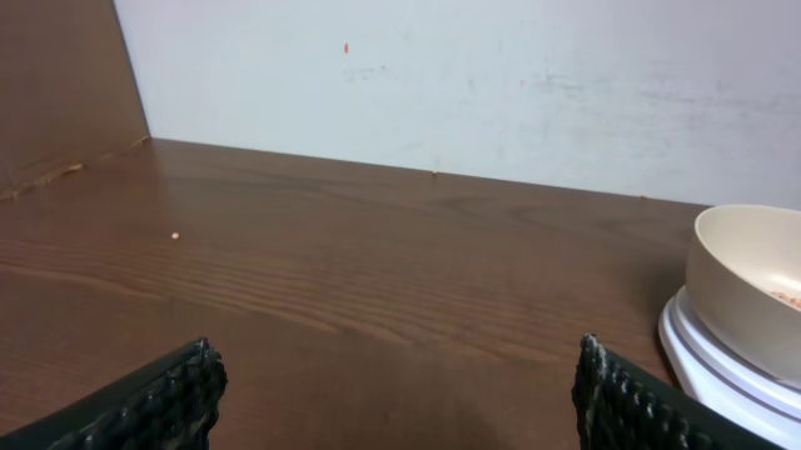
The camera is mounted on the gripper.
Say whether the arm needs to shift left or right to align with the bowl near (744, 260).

right

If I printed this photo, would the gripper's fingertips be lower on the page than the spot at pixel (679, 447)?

no

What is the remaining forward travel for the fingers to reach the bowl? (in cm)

about 22.2 cm

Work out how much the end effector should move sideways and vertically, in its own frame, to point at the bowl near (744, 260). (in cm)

28.7 cm to the right, 10.3 cm down

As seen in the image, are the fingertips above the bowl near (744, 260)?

no

